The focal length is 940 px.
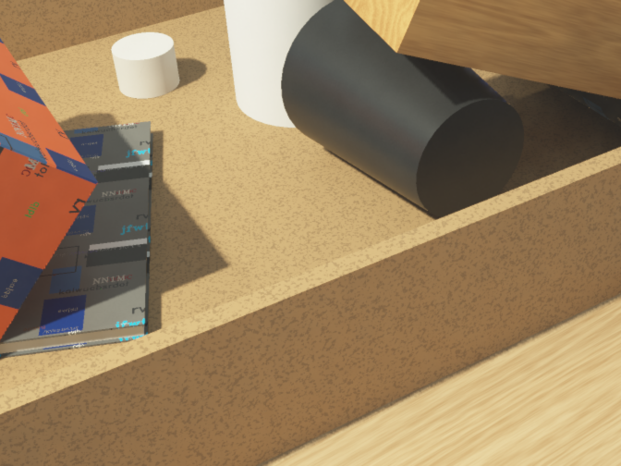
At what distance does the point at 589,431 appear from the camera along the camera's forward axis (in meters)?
0.36

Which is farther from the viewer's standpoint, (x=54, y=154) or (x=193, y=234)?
(x=193, y=234)

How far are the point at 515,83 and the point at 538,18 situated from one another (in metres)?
0.18

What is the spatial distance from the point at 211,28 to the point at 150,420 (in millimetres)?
404

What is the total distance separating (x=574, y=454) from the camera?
0.35 meters

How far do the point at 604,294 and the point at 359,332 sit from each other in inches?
5.21

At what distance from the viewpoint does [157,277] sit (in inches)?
17.68

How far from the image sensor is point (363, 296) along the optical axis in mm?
340

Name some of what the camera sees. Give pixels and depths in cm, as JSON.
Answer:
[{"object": "cap", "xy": [145, 65], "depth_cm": 57.6}, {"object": "cup", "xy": [399, 114], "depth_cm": 42.7}]

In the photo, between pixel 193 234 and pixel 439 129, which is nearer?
pixel 439 129

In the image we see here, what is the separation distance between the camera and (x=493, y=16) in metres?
0.39

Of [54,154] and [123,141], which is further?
[123,141]

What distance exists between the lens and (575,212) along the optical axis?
37.6cm

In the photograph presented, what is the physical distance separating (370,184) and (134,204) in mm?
123

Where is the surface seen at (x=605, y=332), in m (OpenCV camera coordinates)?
(0.127, 0.043, 0.405)

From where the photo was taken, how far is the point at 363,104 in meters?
0.44

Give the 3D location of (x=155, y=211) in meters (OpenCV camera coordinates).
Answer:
(-0.080, -0.011, 0.493)

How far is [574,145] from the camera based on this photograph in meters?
0.52
